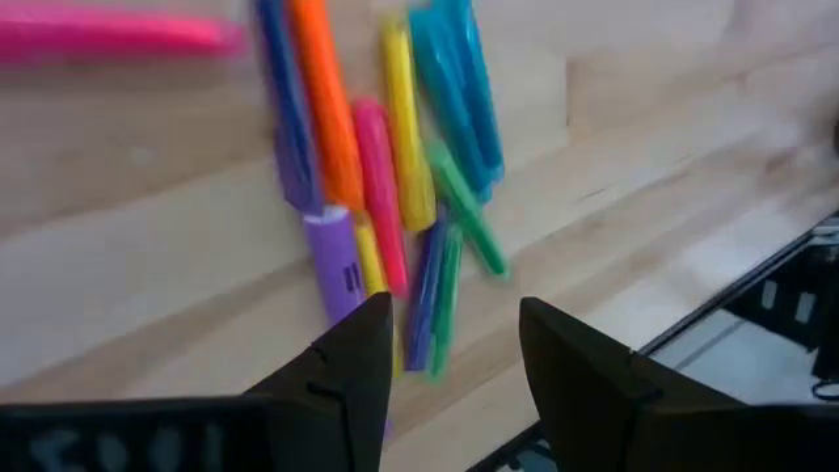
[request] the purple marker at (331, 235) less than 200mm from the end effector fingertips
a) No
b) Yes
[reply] b
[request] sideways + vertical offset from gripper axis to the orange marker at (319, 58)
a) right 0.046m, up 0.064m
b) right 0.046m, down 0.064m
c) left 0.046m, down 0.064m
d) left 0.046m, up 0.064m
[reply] d
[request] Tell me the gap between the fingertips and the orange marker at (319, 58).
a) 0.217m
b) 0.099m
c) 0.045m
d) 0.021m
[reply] b
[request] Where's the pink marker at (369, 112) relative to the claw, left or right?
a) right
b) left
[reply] b
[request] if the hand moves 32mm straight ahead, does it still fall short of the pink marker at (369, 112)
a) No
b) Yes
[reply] b
